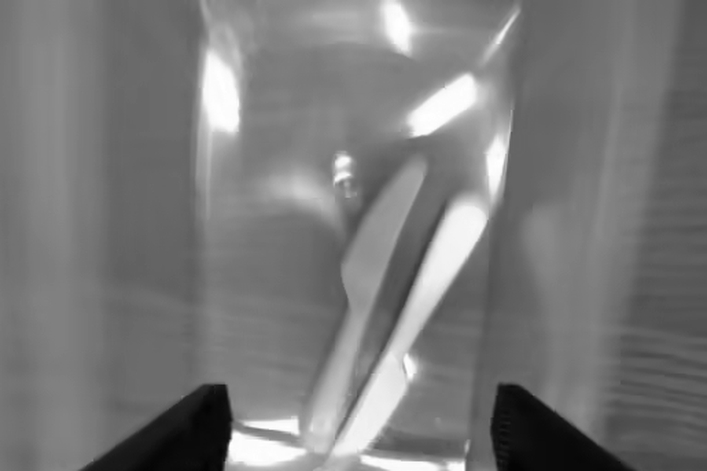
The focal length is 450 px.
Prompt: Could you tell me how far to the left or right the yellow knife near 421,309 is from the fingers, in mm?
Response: 37 mm right

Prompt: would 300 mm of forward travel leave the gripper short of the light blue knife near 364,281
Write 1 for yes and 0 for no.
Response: 0

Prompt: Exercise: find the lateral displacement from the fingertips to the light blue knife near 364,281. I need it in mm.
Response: 5 mm right

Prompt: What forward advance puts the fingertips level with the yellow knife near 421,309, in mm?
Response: approximately 133 mm

